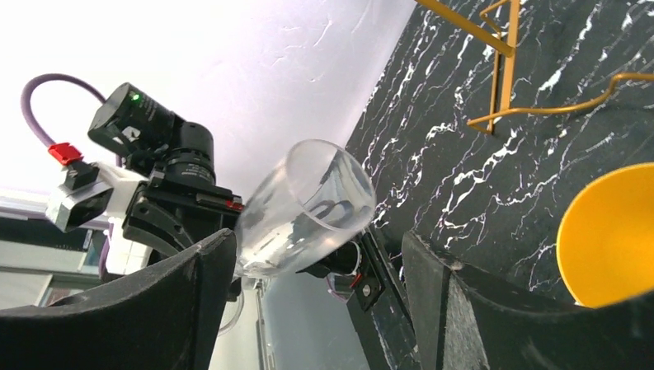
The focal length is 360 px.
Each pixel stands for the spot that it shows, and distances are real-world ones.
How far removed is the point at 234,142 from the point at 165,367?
30.01 inches

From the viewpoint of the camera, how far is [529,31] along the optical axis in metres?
0.443

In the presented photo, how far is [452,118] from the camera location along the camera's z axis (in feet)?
1.755

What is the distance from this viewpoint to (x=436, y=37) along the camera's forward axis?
0.616 m

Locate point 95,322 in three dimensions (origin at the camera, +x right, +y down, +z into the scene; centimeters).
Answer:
(-3.9, 2.3, 6.1)

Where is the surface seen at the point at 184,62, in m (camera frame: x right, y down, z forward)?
(-0.274, -0.236, 0.695)

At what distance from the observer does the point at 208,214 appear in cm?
34.4

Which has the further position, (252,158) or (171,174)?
(252,158)

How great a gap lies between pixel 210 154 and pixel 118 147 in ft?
0.300

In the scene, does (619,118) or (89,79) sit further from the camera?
(89,79)

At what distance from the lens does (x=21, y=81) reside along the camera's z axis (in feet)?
2.152

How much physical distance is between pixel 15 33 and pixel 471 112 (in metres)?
0.752

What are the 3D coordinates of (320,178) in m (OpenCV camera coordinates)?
(-0.003, -0.003, 0.175)

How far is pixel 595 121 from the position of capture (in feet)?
1.143

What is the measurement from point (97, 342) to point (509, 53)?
45.5 cm

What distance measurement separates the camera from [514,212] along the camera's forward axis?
0.408 m

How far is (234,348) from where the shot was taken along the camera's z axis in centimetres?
237.2

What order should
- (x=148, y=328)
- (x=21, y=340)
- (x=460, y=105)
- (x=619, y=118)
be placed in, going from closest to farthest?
1. (x=21, y=340)
2. (x=148, y=328)
3. (x=619, y=118)
4. (x=460, y=105)

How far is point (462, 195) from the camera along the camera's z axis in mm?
485

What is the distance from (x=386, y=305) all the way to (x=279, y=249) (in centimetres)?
45.0

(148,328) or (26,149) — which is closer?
(148,328)

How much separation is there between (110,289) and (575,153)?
417mm

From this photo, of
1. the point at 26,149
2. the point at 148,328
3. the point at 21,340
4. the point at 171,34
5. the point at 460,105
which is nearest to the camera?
the point at 21,340
